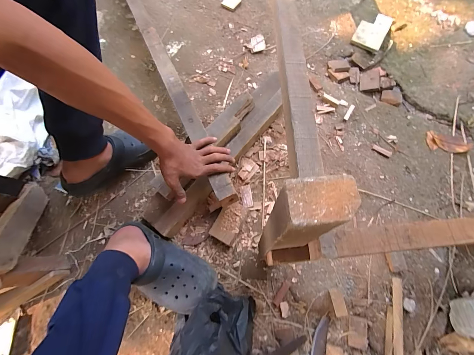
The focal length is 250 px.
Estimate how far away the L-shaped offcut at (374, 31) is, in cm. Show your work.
Endpoints: (380, 13), (362, 49)
True size ~ 14.5 cm
Size in pixels = sqrt((380 - 362)**2 + (49 - 13)**2) = 40 px
Depth = focal length * true size / size in pixels = 250 * 14.5 / 40 = 90.6 cm
